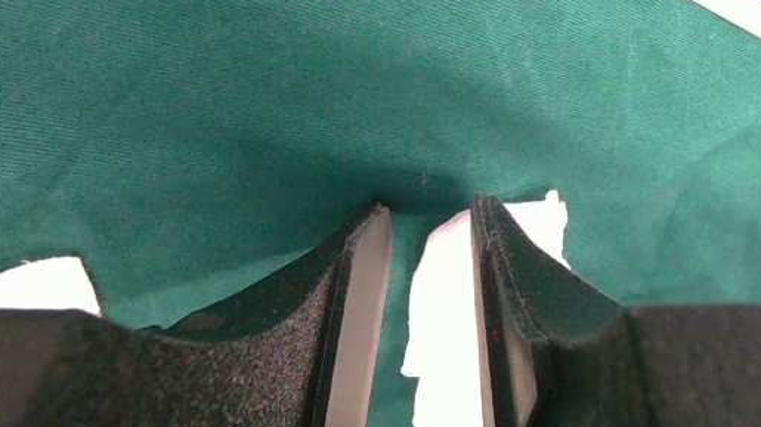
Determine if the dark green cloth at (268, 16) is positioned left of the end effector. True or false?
True
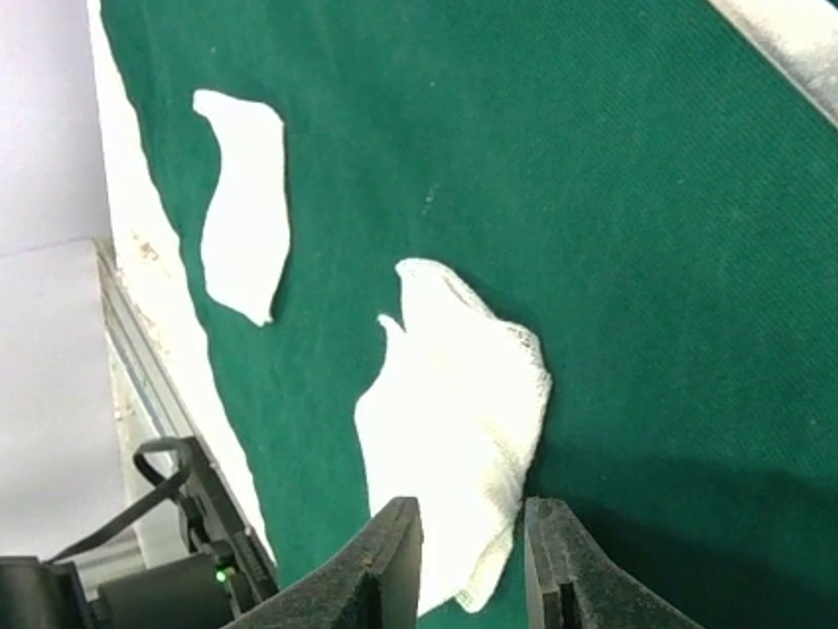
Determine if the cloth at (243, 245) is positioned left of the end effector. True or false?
True
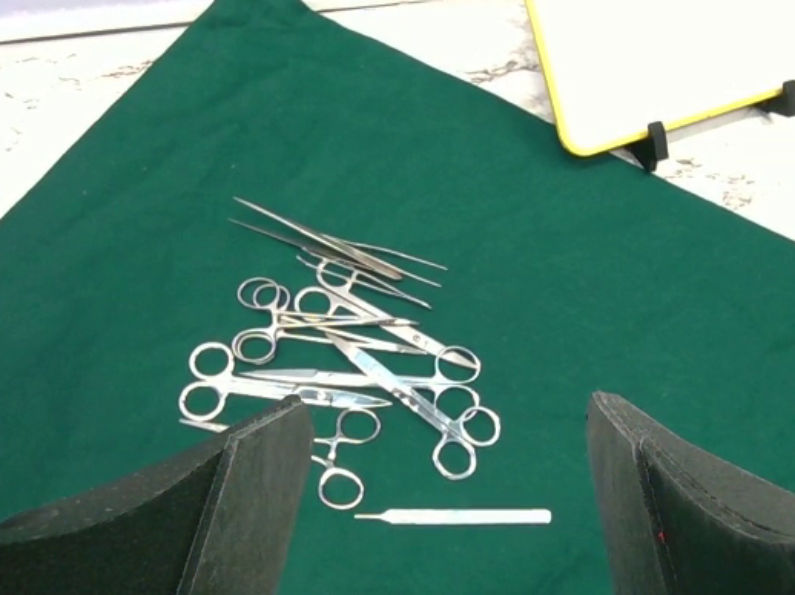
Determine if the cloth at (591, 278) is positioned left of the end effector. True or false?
False
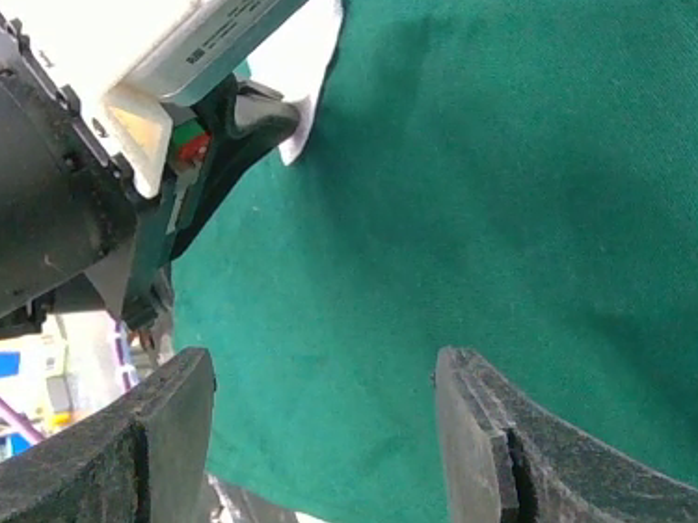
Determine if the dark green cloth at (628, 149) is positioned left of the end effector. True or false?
False
